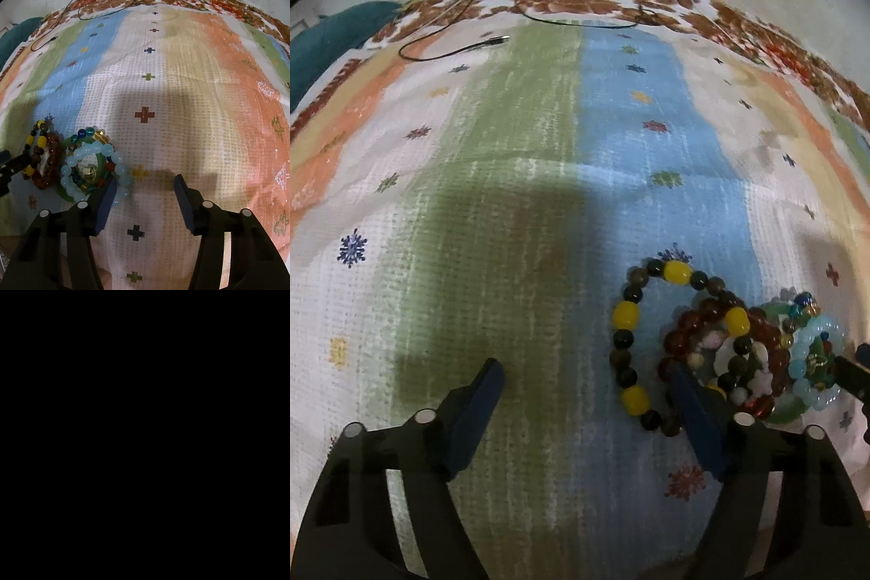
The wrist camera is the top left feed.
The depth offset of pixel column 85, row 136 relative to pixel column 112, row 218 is 2.0 cm.
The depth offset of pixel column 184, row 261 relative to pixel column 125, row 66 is -7.6 cm.
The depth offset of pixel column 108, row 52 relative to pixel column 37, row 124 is 4.0 cm.
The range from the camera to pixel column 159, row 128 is 13.4 cm.
